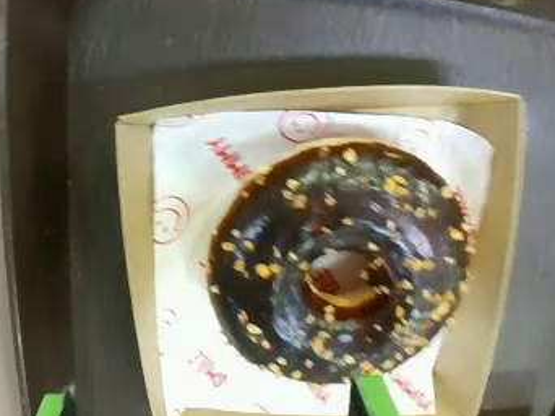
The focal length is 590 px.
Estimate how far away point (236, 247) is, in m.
0.189
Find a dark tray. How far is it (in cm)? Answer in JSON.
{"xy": [224, 4], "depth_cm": 19.4}
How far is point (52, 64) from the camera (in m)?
0.194
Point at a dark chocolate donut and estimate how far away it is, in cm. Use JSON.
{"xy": [364, 199], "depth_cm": 18.0}
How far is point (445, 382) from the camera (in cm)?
23.5
